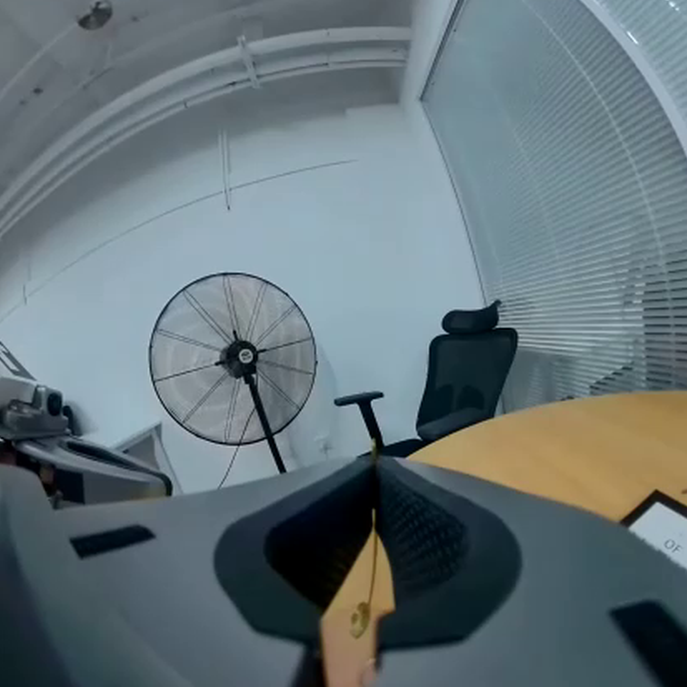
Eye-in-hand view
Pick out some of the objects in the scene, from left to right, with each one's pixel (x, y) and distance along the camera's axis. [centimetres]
1. black standing fan: [233, 355], 104.8 cm
2. black office chair: [469, 365], 108.1 cm

